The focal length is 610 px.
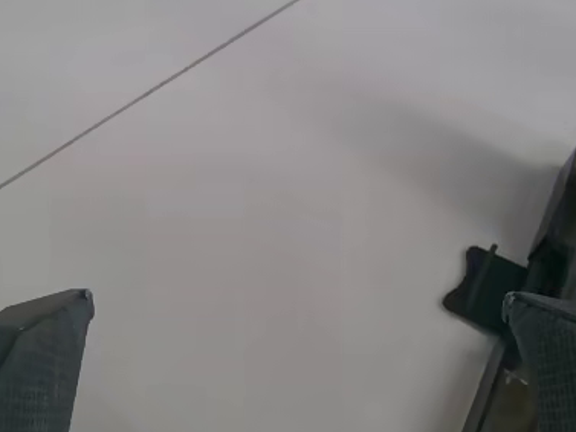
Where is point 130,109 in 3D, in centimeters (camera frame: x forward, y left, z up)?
(23.2, 6.1, 4.1)

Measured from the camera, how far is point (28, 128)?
21.3 cm

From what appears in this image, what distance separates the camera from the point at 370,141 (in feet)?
0.817

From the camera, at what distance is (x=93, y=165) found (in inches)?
8.13

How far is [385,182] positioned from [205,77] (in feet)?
0.291

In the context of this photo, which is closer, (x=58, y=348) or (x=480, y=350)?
(x=58, y=348)

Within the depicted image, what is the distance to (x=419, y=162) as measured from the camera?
0.246m

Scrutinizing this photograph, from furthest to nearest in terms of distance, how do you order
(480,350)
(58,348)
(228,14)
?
1. (228,14)
2. (480,350)
3. (58,348)

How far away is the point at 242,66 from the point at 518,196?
0.127m

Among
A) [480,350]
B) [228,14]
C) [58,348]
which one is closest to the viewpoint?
[58,348]

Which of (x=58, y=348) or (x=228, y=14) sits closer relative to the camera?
(x=58, y=348)

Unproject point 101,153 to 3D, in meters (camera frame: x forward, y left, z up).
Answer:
(0.212, 0.066, 0.022)

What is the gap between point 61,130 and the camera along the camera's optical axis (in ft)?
0.708

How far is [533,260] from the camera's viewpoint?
0.700 feet

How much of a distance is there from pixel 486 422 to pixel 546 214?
10.4cm

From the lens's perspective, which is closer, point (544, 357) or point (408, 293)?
point (544, 357)

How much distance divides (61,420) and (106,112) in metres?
0.166

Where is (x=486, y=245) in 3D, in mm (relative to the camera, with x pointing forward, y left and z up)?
(220, -70, -11)

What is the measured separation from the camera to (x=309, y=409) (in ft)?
0.511

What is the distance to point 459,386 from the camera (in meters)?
0.171

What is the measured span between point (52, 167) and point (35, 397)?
14.3 cm

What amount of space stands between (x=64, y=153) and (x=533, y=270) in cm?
16.7

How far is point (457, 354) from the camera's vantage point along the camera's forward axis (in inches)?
7.09
